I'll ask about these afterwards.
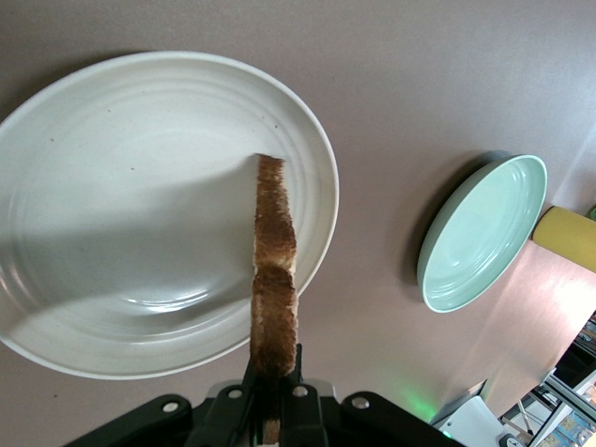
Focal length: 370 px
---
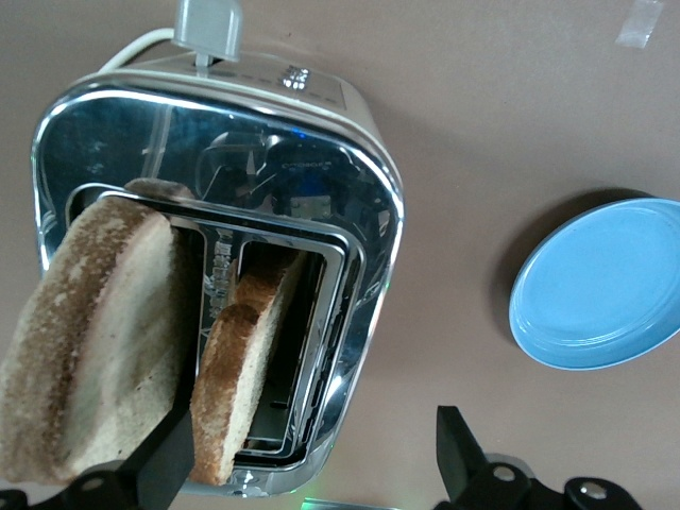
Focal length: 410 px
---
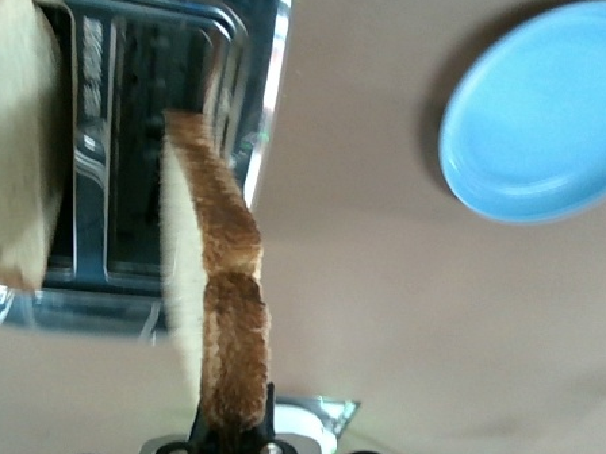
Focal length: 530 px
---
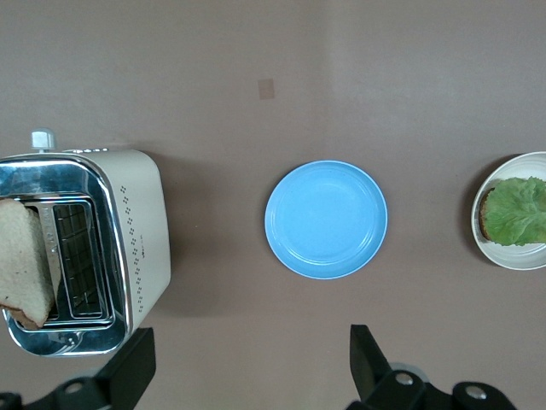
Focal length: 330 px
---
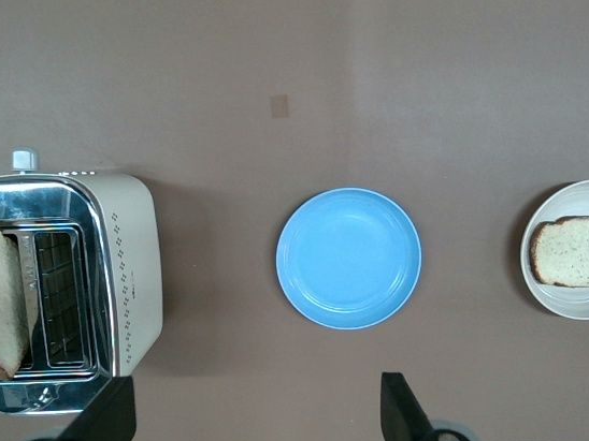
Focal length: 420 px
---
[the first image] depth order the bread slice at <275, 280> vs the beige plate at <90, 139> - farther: The beige plate.
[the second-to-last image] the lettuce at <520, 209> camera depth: 0.524 m.
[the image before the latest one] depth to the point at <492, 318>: 0.598 m.
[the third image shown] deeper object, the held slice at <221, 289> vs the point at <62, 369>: The point at <62, 369>.
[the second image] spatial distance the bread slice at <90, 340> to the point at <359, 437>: 0.457 m.
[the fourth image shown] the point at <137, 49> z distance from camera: 0.497 m.
